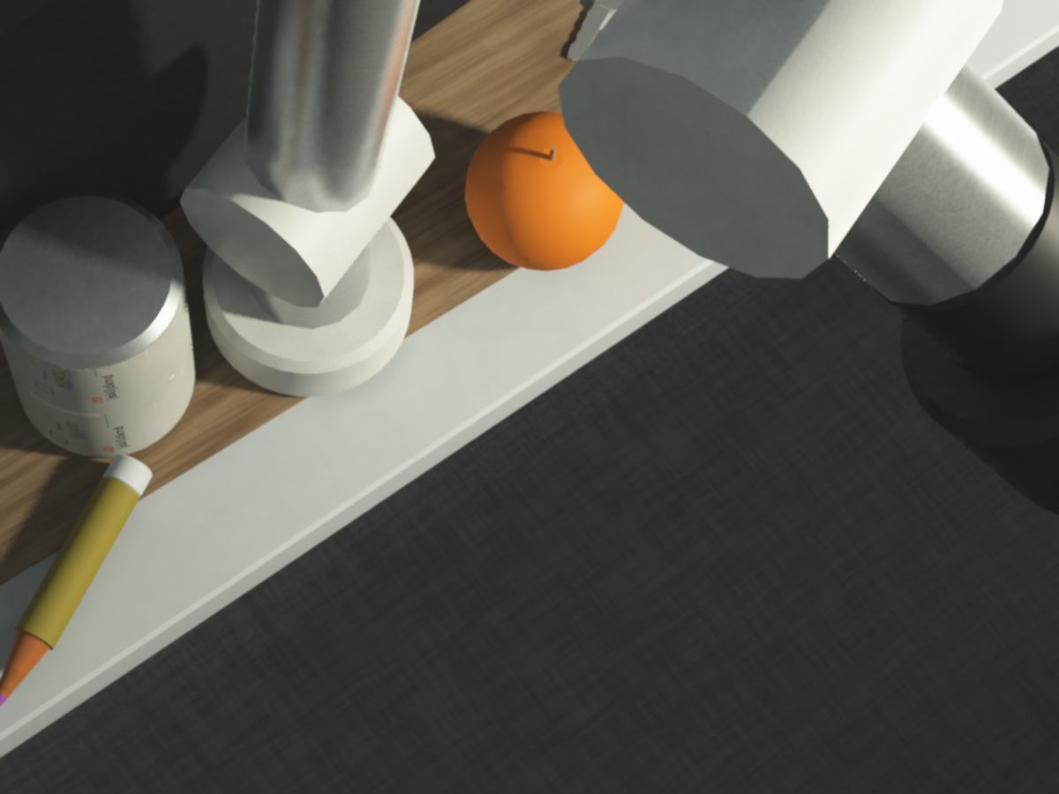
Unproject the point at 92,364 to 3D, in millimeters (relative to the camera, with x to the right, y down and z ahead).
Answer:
(-164, -12, 900)

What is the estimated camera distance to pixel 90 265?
35.87 inches

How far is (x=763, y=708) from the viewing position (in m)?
1.791

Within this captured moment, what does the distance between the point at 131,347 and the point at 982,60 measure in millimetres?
435

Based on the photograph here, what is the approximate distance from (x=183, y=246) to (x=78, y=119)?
0.134 m

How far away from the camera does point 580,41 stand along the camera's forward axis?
1.086m

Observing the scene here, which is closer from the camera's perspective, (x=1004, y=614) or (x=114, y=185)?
(x=114, y=185)

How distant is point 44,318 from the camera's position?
2.959 ft

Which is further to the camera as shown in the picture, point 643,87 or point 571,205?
point 571,205

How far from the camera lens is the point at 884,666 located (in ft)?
5.942

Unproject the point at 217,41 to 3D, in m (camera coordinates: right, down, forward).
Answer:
(-0.123, -0.140, 0.941)

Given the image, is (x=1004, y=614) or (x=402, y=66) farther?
(x=1004, y=614)

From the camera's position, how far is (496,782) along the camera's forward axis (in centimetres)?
175.4

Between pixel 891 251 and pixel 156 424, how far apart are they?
0.511 m

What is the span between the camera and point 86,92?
35.32 inches

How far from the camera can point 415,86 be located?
1074mm

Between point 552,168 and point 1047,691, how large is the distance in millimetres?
960
